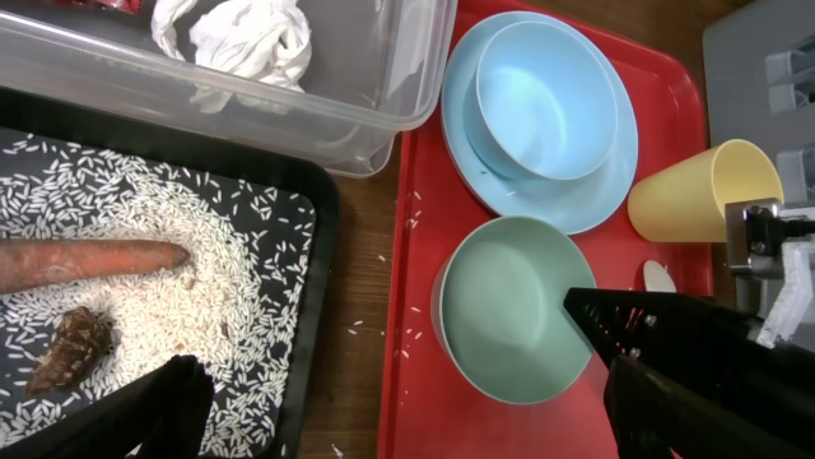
<question>I need to center on the yellow cup located at x=678, y=199. Shift left or right?</question>
<answer>My answer: right.</answer>
<question>Determine the left-right offset of the red tray located at x=442, y=422 from the fingertips.</question>
<answer>0.025 metres right or so.</answer>
<question>What's the distance from my viewpoint to the pale whitish-green bowl located at x=513, y=342?</question>
<answer>Its depth is about 0.306 metres.</answer>
